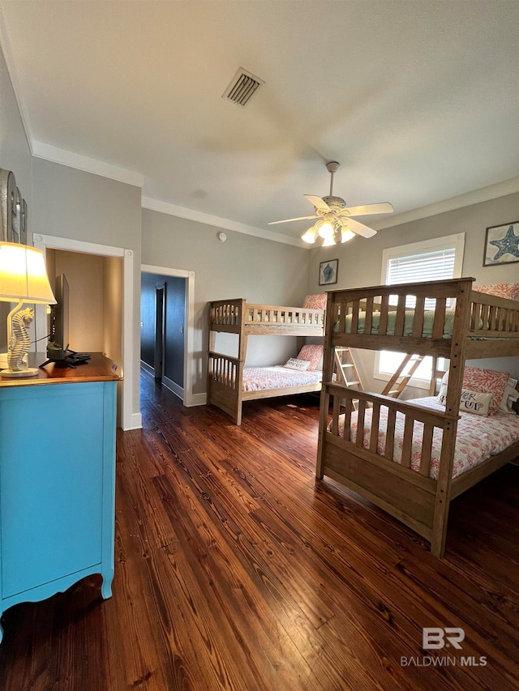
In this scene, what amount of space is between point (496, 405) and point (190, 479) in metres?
2.82

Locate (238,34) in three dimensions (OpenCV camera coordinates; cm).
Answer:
(-11, -166, 149)

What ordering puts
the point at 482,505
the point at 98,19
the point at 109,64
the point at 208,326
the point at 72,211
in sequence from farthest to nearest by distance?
the point at 208,326, the point at 72,211, the point at 482,505, the point at 109,64, the point at 98,19

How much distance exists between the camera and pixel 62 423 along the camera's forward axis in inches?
43.7

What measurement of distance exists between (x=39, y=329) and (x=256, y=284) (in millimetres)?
3025

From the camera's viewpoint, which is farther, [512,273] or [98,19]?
[512,273]

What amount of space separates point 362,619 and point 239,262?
418 cm

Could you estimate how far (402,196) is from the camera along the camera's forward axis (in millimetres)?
3268

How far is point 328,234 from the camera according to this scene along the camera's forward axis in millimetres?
2555

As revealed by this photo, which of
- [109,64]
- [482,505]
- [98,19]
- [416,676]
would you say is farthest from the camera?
[482,505]

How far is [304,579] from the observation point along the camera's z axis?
1409 millimetres

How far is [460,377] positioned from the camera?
1.52 metres

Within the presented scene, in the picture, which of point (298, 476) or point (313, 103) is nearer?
point (313, 103)

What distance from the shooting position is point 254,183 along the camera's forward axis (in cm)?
306

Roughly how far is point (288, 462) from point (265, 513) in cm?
75

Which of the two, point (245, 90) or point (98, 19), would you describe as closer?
point (98, 19)

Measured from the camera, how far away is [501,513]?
202cm

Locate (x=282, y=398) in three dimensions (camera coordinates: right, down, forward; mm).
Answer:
(403, 920, 4859)

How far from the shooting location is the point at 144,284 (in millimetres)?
6375

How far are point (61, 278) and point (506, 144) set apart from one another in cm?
340

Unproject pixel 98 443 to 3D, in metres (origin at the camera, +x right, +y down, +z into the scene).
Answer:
(-0.69, 0.42, 1.19)

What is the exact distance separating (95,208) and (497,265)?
166 inches

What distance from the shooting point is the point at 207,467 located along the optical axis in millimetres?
2441
